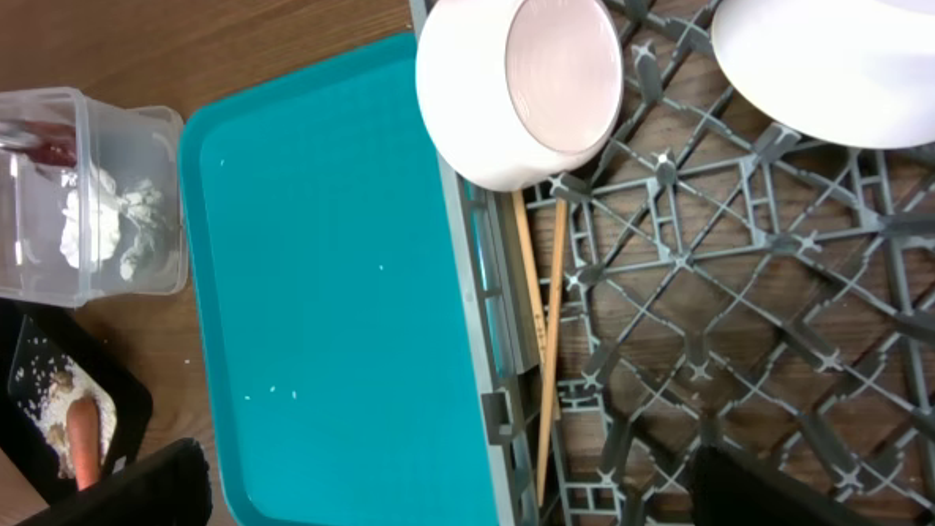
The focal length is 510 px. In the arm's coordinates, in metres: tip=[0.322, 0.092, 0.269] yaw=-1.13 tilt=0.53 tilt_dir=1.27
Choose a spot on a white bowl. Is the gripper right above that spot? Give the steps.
White bowl: pixel (520, 56)
Spot straight below the gripper: (613, 304)
Error right in the picture ≈ -0.033 m
Error up in the picture ≈ 0.127 m
Picture right, in the arm's axes = (cos(yaw), sin(yaw)) = (cos(-1.13), sin(-1.13)) = (0.427, -0.904)
Picture up, in the arm's axes = (-sin(yaw), cos(yaw)) = (0.904, 0.427)
Move = error right × picture right + error up × picture up = -0.033 × (0.427, -0.904) + 0.127 × (0.904, 0.427) = (0.101, 0.084) m
Goal = tip + move = (0.322, 0.092) + (0.101, 0.084) = (0.423, 0.176) m
Length of the move = √(0.101² + 0.084²) = 0.131 m
Lined up (within 0.02 m)? 0.131 ≥ 0.02, so no
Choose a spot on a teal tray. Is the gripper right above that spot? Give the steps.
Teal tray: pixel (354, 465)
Spot straight below the gripper: (613, 304)
Error right in the picture ≈ -0.211 m
Error up in the picture ≈ -0.155 m
Picture right, in the arm's axes = (cos(yaw), sin(yaw)) = (cos(-1.13), sin(-1.13)) = (0.427, -0.904)
Picture up, in the arm's axes = (-sin(yaw), cos(yaw)) = (0.904, 0.427)
Move = error right × picture right + error up × picture up = -0.211 × (0.427, -0.904) + (-0.155) × (0.904, 0.427) = (-0.230, 0.125) m
Goal = tip + move = (0.322, 0.092) + (-0.230, 0.125) = (0.092, 0.217) m
Length of the move = √((-0.230)² + 0.125²) = 0.262 m
Lined up (within 0.02 m)? 0.262 ≥ 0.02, so no
